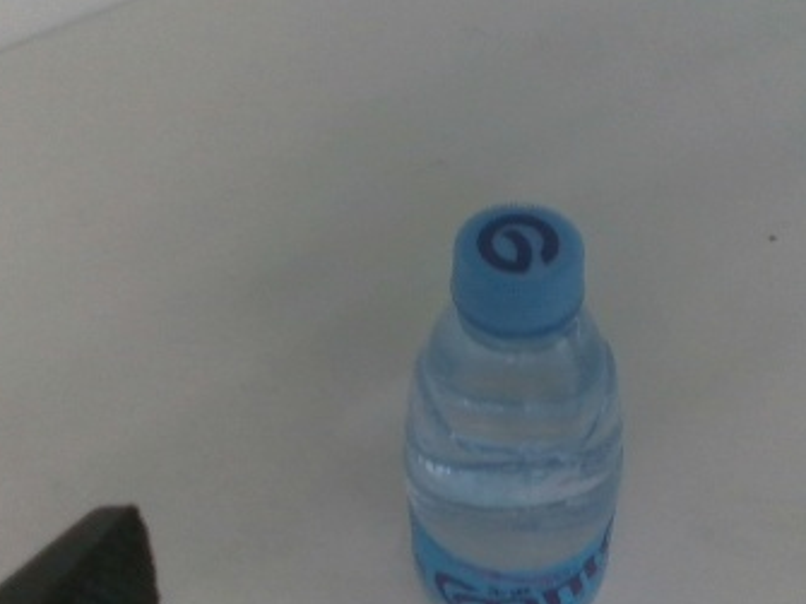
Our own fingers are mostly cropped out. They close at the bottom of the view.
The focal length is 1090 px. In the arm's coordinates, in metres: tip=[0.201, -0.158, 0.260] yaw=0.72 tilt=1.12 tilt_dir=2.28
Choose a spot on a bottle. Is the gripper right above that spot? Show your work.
Bottle: pixel (516, 436)
Going straight down, the gripper lands: below the image
Gap right in the image ≈ 0.010 m
Gap up in the image ≈ 0.112 m
Image right, in the arm's axes = (cos(yaw), sin(yaw)) = (cos(0.72), sin(0.72)) = (0.752, 0.659)
Image up, in the arm's axes = (-sin(yaw), cos(yaw)) = (-0.659, 0.752)
Move = gap right × image right + gap up × image up = 0.010 × (0.752, 0.659) + 0.112 × (-0.659, 0.752) = (-0.066, 0.091) m
Goal = tip + move = (0.201, -0.158) + (-0.066, 0.091) = (0.135, -0.067) m
Length of the move = √((-0.066)² + 0.091²) = 0.112 m
Lined up (within 0.02 m)? 0.112 ≥ 0.02, so no
